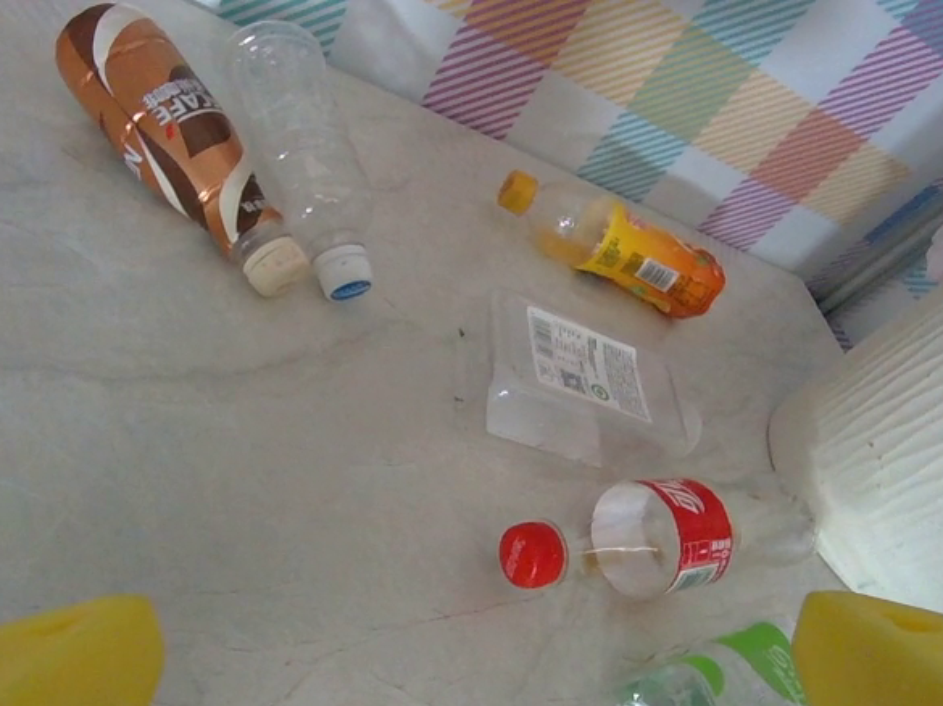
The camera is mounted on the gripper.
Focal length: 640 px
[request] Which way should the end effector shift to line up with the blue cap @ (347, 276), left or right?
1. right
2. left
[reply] 2.
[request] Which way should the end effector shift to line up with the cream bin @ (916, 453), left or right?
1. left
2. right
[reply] 2.
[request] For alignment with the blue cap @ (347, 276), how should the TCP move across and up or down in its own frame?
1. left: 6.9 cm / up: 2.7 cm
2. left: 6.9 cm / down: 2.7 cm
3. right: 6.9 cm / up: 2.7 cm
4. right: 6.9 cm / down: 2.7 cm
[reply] 2.
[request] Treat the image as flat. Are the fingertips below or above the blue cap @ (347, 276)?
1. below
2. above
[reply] 1.
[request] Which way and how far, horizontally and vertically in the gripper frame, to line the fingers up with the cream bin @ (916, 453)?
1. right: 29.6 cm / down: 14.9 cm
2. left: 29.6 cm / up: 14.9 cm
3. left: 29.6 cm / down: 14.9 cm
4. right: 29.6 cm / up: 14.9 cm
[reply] 1.
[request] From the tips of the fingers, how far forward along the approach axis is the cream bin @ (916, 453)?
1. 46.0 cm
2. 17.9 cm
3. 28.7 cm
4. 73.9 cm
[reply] 3.
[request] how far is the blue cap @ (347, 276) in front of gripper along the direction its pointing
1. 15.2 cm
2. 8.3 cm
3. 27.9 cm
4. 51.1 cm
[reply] 3.
